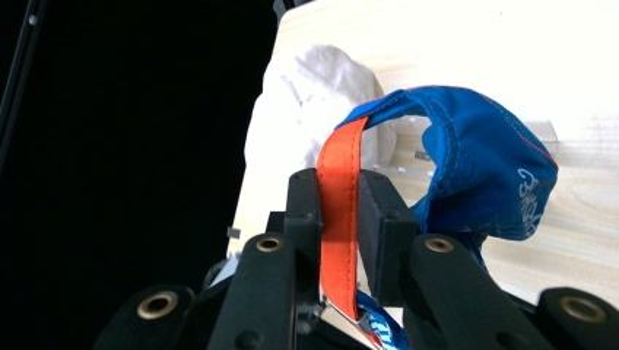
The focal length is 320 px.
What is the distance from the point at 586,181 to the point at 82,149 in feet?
3.65

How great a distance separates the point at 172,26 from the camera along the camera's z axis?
3.466 ft

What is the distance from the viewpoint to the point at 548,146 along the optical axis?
341mm

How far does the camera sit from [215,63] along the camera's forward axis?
3.887ft

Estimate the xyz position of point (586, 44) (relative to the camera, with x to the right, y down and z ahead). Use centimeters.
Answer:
(29.4, -13.9, 33.5)

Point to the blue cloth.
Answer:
(483, 166)

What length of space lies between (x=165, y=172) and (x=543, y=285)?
1073 mm

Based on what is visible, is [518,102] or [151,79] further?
[151,79]

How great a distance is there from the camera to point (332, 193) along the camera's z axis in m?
0.11

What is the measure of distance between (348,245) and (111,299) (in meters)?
1.21

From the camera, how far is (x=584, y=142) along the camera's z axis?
321mm

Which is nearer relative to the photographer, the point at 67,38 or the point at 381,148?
the point at 381,148

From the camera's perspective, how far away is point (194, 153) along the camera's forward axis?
1.16 metres

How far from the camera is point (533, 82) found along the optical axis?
0.36m

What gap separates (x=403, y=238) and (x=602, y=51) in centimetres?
40.1

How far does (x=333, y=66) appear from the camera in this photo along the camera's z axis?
0.35 meters

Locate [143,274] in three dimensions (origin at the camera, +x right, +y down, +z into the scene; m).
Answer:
(-0.575, 0.350, 1.099)

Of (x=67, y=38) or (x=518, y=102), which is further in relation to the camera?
(x=67, y=38)
